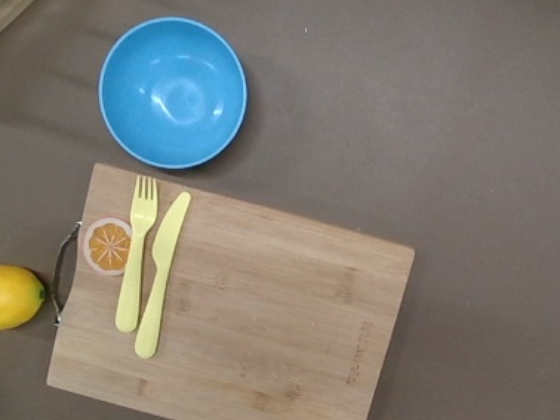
Question: the depth at the wooden cutting board located at column 277, row 334? A rough figure will do.
Answer: 0.58 m.

Question: What's the distance between the spot at pixel column 190, row 59 and the spot at pixel column 289, row 357? A rough figure will do.
Answer: 0.31 m.

Question: Distance of the spot at pixel column 520, row 73 from the lens? A rough figure will do.
Answer: 0.56 m.

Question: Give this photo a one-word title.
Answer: Tableware

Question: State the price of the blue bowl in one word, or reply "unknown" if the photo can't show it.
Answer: Unknown

Question: How far away from the viewer does the spot at pixel column 190, row 59 sit? A rough figure will do.
Answer: 0.57 m.

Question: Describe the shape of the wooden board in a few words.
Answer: Flat and rectangular

